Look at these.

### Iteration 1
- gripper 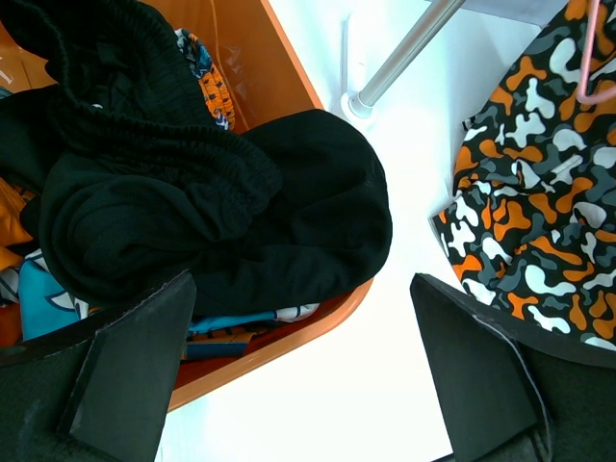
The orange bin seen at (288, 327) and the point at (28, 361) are 6.9 inches apart.

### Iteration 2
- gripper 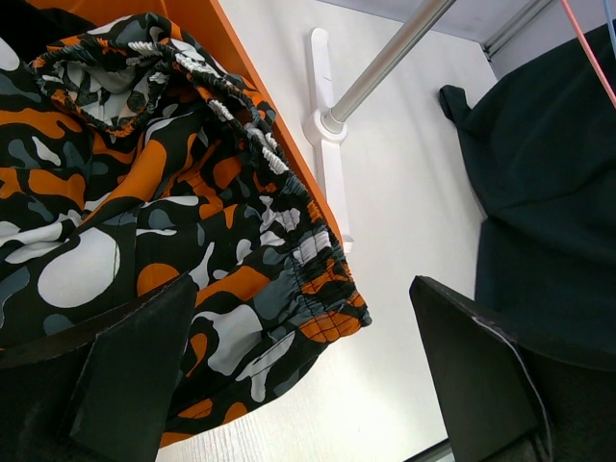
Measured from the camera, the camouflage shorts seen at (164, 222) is 8.3 inches away.
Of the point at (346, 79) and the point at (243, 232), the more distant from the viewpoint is the point at (346, 79).
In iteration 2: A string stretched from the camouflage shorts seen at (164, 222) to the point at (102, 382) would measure 5.5 inches.
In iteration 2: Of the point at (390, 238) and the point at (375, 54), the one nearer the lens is the point at (390, 238).
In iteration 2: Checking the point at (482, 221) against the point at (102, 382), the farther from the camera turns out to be the point at (482, 221).
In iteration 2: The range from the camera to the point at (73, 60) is 9.5 inches.
